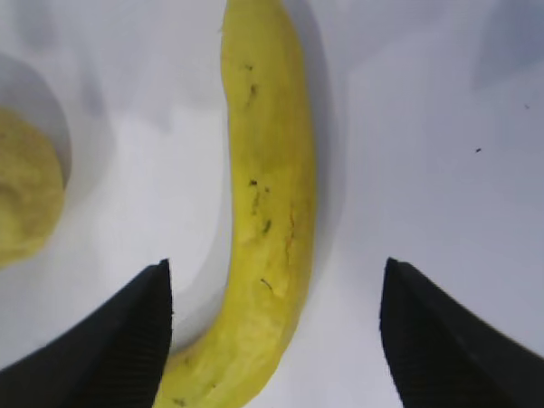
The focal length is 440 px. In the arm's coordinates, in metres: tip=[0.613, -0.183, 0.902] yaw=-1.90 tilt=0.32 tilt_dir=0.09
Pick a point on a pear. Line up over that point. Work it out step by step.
Pear: at (20, 185)
Where the gripper would land: (290, 249)
Offset right in the picture ~ -0.102 m
Offset up in the picture ~ 0.023 m
Picture right, in the arm's axes = (cos(yaw), sin(yaw)) = (cos(-1.90), sin(-1.90)) = (-0.323, -0.946)
Picture up, in the arm's axes = (-sin(yaw), cos(yaw)) = (0.946, -0.323)
Move = offset right * picture right + offset up * picture up = -0.102 * (-0.323, -0.946) + 0.023 * (0.946, -0.323) = (0.055, 0.089) m
Goal = tip + move = (0.613, -0.183) + (0.055, 0.089) = (0.668, -0.094) m
Length of the move = sqrt(0.055**2 + 0.089**2) = 0.105 m
Lined up before the move (within 0.02 m)? 0.105 >= 0.02, so no
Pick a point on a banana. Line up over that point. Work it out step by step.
Banana: at (270, 182)
Where the gripper would land: (290, 249)
Offset right in the picture ~ -0.007 m
Offset up in the picture ~ 0.025 m
Picture right, in the arm's axes = (cos(yaw), sin(yaw)) = (cos(-1.90), sin(-1.90)) = (-0.323, -0.946)
Picture up, in the arm's axes = (-sin(yaw), cos(yaw)) = (0.946, -0.323)
Move = offset right * picture right + offset up * picture up = -0.007 * (-0.323, -0.946) + 0.025 * (0.946, -0.323) = (0.026, -0.001) m
Goal = tip + move = (0.613, -0.183) + (0.026, -0.001) = (0.639, -0.184) m
Length of the move = sqrt(0.026**2 + (-0.001)**2) = 0.026 m
Lined up before the move (within 0.02 m)? 0.026 >= 0.02, so no
